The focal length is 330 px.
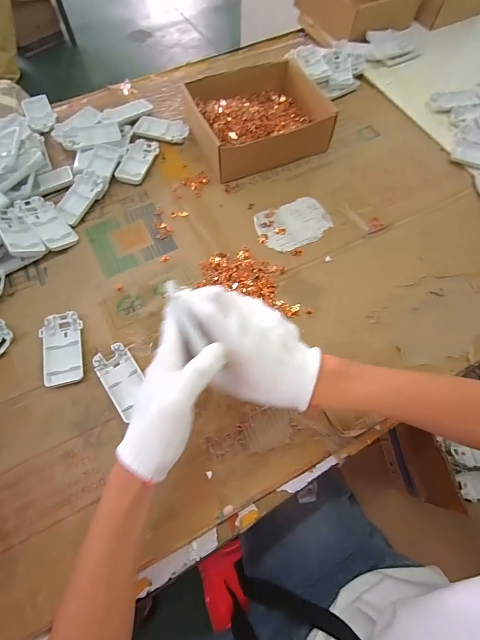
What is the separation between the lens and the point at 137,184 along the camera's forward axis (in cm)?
53.8

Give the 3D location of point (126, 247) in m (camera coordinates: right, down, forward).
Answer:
(-0.168, -0.107, 0.490)

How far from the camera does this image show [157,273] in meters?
0.475

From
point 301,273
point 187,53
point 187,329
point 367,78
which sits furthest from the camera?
point 187,53

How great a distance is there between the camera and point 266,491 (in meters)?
0.374

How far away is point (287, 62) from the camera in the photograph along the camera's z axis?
0.580 meters

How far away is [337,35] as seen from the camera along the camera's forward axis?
69.5 centimetres

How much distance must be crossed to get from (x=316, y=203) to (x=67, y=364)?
436mm

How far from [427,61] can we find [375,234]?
0.445 m

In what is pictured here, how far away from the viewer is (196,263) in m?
0.482

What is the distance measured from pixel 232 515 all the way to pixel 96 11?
2398 millimetres

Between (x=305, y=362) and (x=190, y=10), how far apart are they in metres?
2.393

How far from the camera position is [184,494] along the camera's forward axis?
0.372 metres

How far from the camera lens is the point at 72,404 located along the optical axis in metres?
0.402

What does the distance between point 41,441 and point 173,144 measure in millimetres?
497

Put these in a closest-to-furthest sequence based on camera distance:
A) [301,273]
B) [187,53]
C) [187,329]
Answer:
[187,329] → [301,273] → [187,53]

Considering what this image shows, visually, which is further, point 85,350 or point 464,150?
point 464,150

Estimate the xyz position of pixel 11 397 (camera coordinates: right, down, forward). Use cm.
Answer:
(-27.6, 9.4, 40.0)

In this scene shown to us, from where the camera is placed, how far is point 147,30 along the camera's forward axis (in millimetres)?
1848

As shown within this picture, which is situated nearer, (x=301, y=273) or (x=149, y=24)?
(x=301, y=273)

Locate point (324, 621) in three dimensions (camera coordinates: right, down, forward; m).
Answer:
(0.099, 0.353, 0.387)

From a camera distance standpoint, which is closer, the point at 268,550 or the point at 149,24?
the point at 268,550

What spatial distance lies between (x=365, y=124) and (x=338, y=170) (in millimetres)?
131
